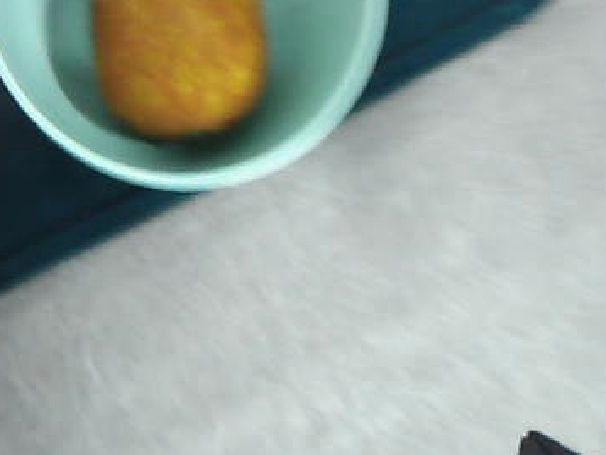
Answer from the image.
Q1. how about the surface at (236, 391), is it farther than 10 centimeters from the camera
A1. yes

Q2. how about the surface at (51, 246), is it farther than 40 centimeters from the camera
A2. no

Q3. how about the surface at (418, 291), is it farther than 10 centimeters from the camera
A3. yes

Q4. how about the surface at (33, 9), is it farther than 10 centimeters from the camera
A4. yes

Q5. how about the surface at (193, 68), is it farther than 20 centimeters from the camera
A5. yes

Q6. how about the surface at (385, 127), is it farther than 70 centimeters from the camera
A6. no

